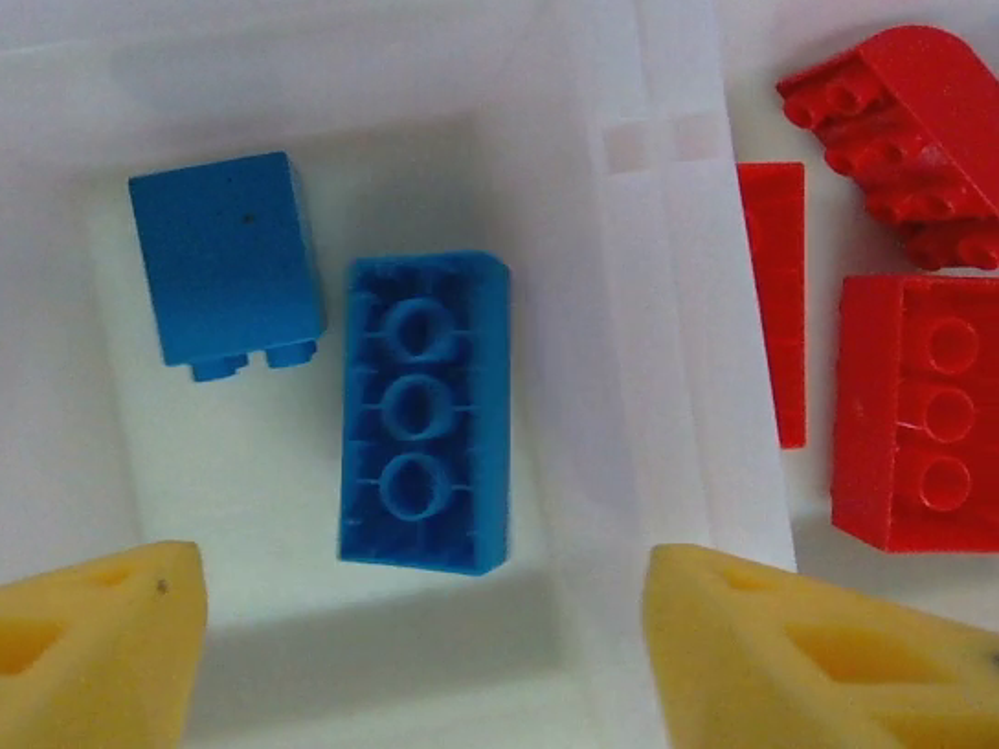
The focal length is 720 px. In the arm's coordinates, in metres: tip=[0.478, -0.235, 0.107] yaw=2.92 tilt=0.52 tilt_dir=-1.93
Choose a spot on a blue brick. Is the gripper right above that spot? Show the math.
Blue brick: at (425, 445)
Going straight down, the gripper lands at: (404, 456)
Gap right in the picture ≈ 0.005 m
Gap up in the picture ≈ 0.002 m
Picture right, in the arm's axes = (cos(yaw), sin(yaw)) = (cos(2.92), sin(2.92)) = (-0.976, 0.220)
Picture up, in the arm's axes = (-sin(yaw), cos(yaw)) = (-0.220, -0.976)
Move = gap right × picture right + gap up × picture up = 0.005 × (-0.976, 0.220) + 0.002 × (-0.220, -0.976) = (-0.005, -0.001) m
Goal = tip + move = (0.478, -0.235) + (-0.005, -0.001) = (0.473, -0.236) m
Distance to move = √((-0.005)² + (-0.001)²) = 0.005 m
Lined up (within 0.02 m)? 0.005 < 0.02, so yes
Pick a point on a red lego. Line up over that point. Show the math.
Red lego: at (772, 188)
Going straight down, the gripper lands at: (404, 456)
Gap right in the picture ≈ 0.081 m
Gap up in the picture ≈ 0.057 m
Picture right, in the arm's axes = (cos(yaw), sin(yaw)) = (cos(2.92), sin(2.92)) = (-0.976, 0.220)
Picture up, in the arm's axes = (-sin(yaw), cos(yaw)) = (-0.220, -0.976)
Move = gap right × picture right + gap up × picture up = 0.081 × (-0.976, 0.220) + 0.057 × (-0.220, -0.976) = (-0.092, -0.038) m
Goal = tip + move = (0.478, -0.235) + (-0.092, -0.038) = (0.386, -0.273) m
Distance to move = √((-0.092)² + (-0.038)²) = 0.100 m
Lined up to begin with (within 0.02 m)? 0.100 ≥ 0.02, so no
